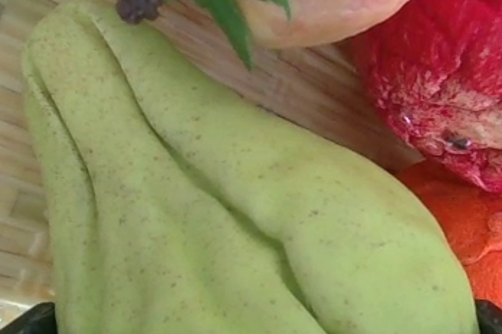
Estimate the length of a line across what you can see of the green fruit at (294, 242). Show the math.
Physical span ≈ 5.9 cm
Edges: (51, 242), (446, 242)
Span in the image = 446 - 51 = 395 px
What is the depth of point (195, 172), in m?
0.08
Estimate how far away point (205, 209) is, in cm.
7.8
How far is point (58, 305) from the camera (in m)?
0.08
